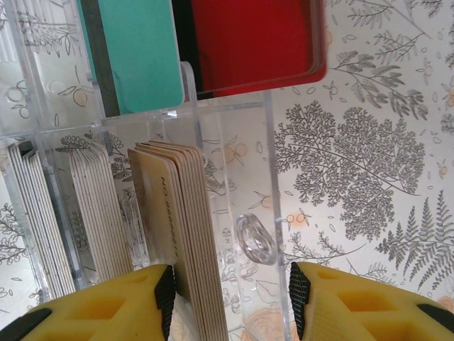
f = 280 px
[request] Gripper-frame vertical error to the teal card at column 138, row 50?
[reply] 7.0 centimetres up
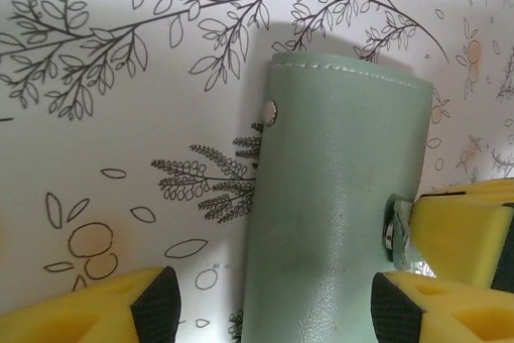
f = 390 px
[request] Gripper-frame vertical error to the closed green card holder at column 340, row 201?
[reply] 1.1 centimetres up
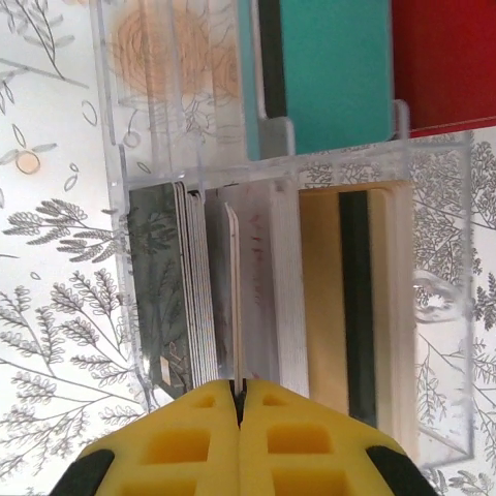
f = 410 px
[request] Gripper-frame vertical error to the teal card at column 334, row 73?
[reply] 6.8 centimetres up
